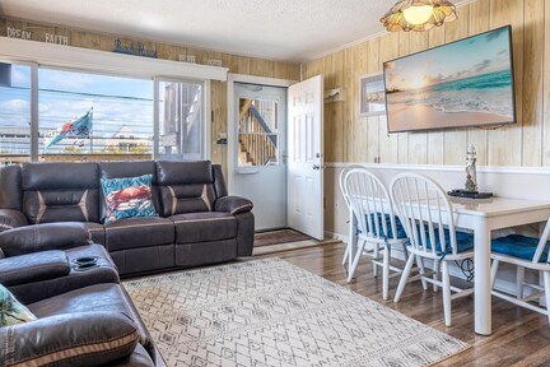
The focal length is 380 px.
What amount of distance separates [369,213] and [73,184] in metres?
2.73

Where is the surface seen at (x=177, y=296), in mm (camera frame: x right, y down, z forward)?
(-716, 831, 2830)

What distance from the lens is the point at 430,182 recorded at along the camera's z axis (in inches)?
91.5

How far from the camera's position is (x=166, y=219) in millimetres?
3546

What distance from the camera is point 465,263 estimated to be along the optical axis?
3.28 metres

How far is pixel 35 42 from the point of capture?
12.4 feet

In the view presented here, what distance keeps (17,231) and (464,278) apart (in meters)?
3.33

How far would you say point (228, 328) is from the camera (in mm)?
2298

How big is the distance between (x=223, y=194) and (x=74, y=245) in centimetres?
189

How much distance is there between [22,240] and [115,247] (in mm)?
966

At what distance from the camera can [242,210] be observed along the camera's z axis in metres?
3.78

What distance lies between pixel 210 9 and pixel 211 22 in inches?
13.6

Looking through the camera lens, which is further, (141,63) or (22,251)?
(141,63)

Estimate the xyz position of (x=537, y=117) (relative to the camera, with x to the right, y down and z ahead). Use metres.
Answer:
(1.95, -0.49, 2.76)

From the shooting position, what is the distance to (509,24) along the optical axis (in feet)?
9.45

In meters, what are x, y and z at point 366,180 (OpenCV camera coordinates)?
(0.72, -0.03, 2.98)

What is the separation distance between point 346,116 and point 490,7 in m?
1.94

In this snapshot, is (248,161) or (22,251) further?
(248,161)

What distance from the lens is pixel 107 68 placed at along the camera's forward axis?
420cm

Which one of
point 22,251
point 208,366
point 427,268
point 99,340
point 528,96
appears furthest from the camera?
point 427,268

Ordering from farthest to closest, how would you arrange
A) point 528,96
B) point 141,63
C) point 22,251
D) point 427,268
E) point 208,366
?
point 141,63 → point 427,268 → point 528,96 → point 22,251 → point 208,366

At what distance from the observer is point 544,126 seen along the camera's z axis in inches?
107
